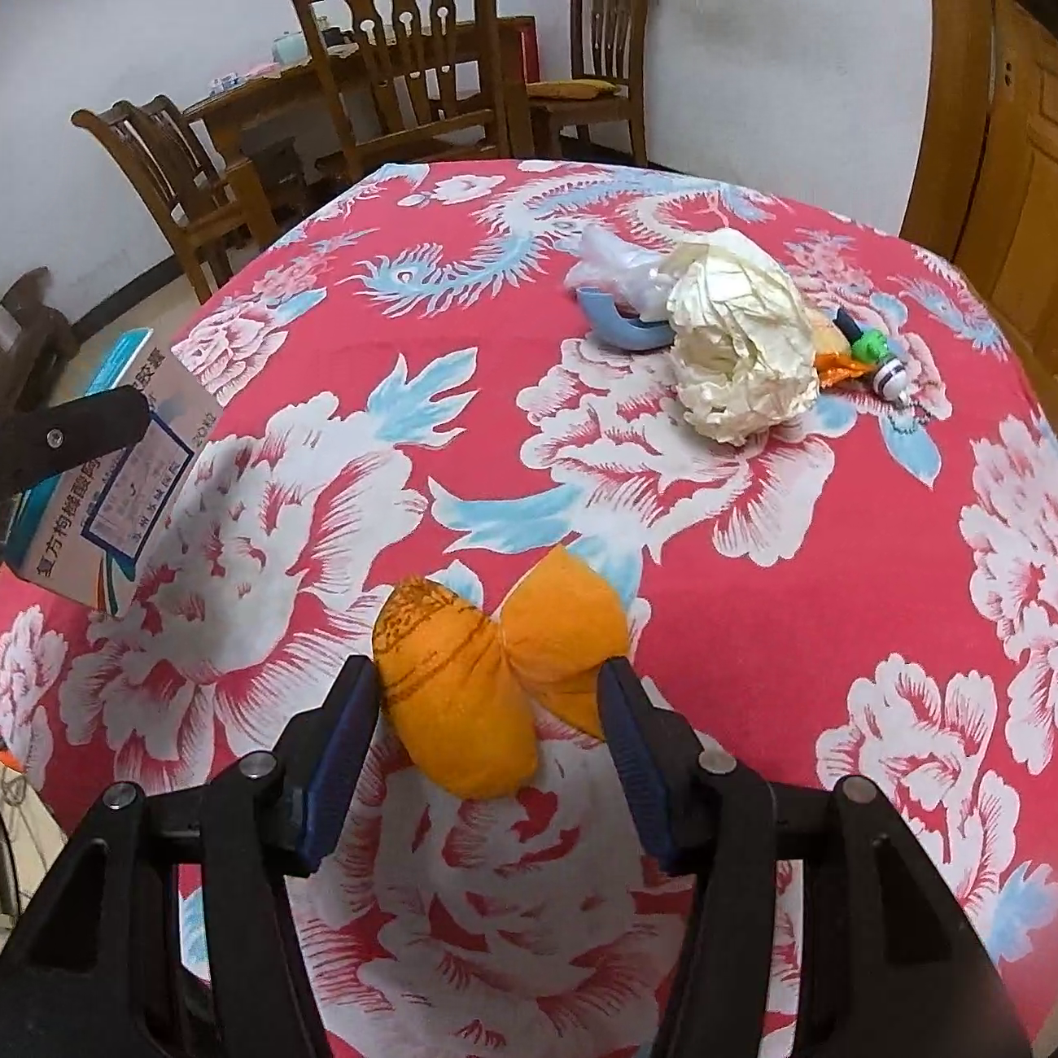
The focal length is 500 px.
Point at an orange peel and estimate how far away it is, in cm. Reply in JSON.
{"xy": [487, 692], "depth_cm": 11.0}
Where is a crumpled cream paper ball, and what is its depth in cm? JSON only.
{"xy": [741, 358], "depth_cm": 12.9}
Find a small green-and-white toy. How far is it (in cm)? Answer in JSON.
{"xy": [880, 362], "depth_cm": 15.3}
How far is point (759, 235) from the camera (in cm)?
24.9
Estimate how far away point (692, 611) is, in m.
0.133
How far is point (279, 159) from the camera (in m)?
1.194
